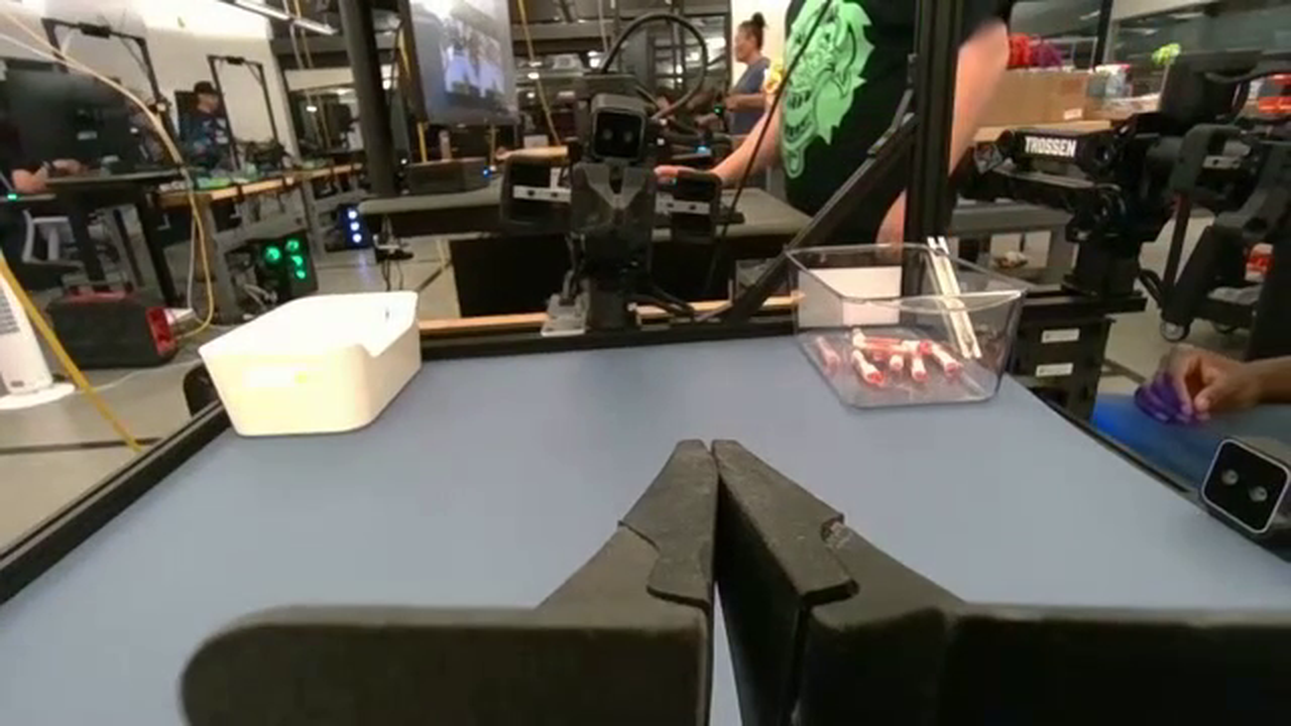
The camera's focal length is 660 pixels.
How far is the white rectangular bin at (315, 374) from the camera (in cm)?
60.1
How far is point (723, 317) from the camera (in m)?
0.768
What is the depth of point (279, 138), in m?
5.034
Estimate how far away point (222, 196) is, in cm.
424.3
